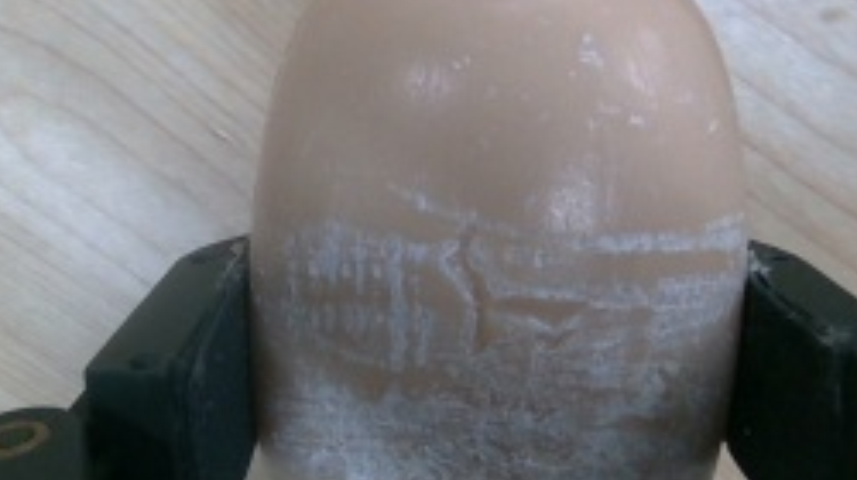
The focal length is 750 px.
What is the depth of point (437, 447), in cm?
7.0
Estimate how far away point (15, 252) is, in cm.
12.5
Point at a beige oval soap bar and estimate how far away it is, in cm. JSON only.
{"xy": [495, 282], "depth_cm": 6.5}
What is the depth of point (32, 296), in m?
0.13
